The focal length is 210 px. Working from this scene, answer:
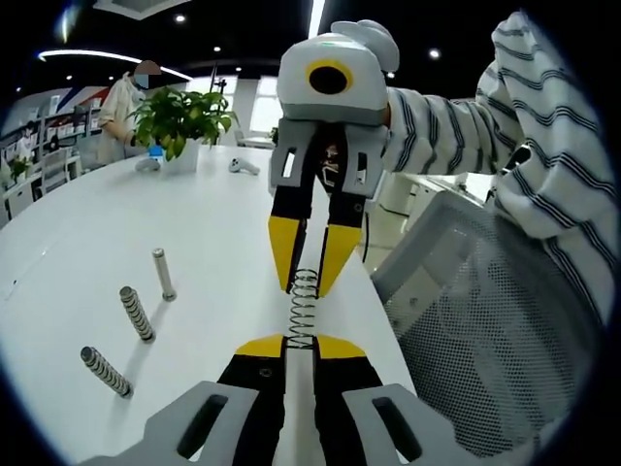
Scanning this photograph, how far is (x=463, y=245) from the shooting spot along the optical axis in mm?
202

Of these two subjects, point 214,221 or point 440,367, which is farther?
point 214,221

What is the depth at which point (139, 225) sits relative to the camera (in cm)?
27.9

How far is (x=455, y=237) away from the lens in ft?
0.697

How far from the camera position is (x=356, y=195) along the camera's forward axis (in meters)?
0.126

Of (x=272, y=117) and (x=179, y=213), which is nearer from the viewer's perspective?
(x=179, y=213)

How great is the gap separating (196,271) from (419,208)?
8.418 ft

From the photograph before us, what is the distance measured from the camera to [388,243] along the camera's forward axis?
238.3cm

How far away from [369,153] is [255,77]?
18.546ft

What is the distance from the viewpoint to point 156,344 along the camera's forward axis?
12.9 cm

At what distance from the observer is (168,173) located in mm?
582

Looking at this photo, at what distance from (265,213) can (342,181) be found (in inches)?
12.06

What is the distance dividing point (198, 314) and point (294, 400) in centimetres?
12.1

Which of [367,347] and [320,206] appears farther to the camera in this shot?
[320,206]

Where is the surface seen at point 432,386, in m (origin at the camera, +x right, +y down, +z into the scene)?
(0.137, 0.158, 0.148)

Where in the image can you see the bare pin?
(163, 275)

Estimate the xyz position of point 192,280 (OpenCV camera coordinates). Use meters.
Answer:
(-0.132, 0.045, 0.211)

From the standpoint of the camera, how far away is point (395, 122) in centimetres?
18.1

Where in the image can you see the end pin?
[105, 371]
